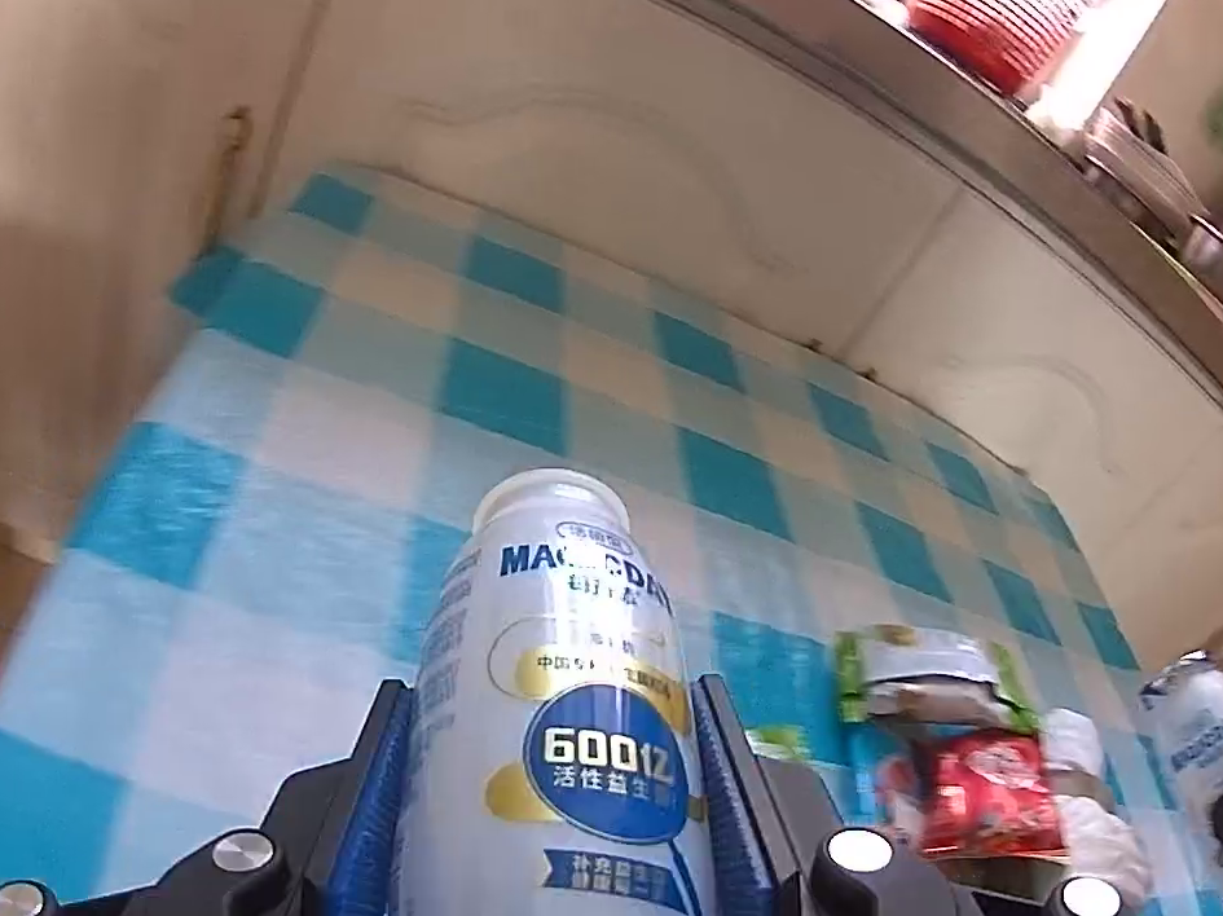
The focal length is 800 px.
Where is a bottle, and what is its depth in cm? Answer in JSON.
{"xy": [553, 879], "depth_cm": 8.1}
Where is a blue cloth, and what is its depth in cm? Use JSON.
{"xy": [395, 347], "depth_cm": 31.3}
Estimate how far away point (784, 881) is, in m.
0.075
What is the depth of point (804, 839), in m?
0.082
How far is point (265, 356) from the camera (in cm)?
27.5
